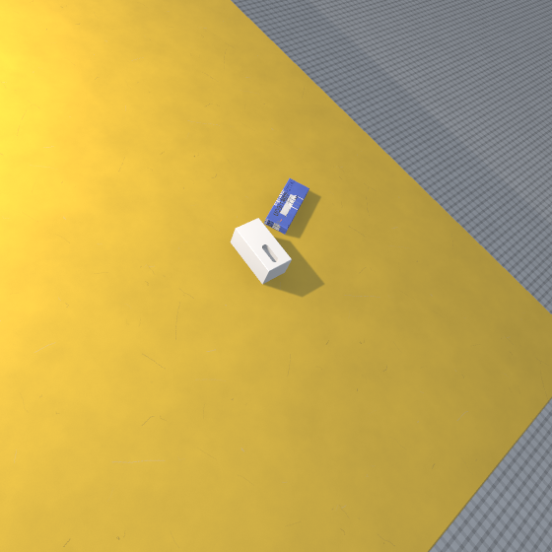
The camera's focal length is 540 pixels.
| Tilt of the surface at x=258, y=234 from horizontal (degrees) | 0 deg |
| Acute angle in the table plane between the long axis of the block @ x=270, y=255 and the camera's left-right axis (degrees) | 52 deg |
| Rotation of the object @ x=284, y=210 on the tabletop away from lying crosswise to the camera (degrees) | 67 deg |
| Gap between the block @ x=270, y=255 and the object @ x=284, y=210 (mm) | 21 mm |
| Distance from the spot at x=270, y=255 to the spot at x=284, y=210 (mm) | 84 mm |
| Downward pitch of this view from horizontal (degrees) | 55 deg |
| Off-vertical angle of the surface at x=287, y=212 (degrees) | 90 deg |
